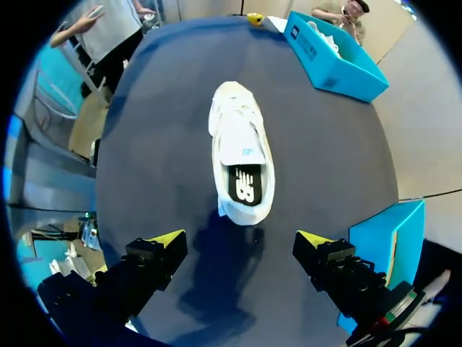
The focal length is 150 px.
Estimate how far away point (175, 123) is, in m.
0.310
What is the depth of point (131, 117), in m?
0.304
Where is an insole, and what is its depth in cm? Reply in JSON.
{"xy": [244, 187], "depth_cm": 25.9}
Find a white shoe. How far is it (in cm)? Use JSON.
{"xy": [241, 155], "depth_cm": 21.1}
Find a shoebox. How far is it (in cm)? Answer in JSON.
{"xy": [351, 75], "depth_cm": 27.5}
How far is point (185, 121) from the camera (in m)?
0.312
